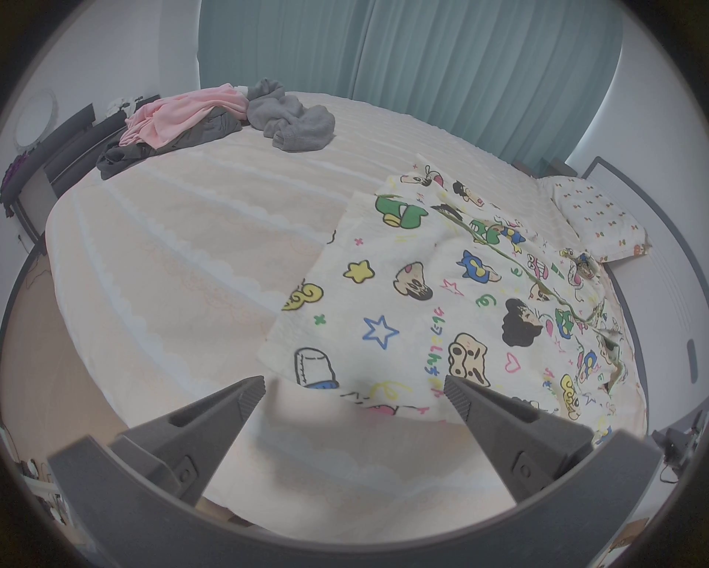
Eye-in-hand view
Operator: Checking: how far is point (511, 167) from my camera right now (centimetres)? Digits only.
Robot: 78.4
Operator: what is distance of point (473, 320) to the camera
[centimetres] Digits only.
Robot: 15.1
Operator: I need to know which of point (344, 344) and point (303, 398) is farther from the camera.
Robot: point (344, 344)
Operator: Of point (270, 153) and point (336, 417), which has the smaller depth?
Robot: point (336, 417)
Operator: Let me know the depth of point (196, 256). [centimetres] Digits only.
Robot: 13.9
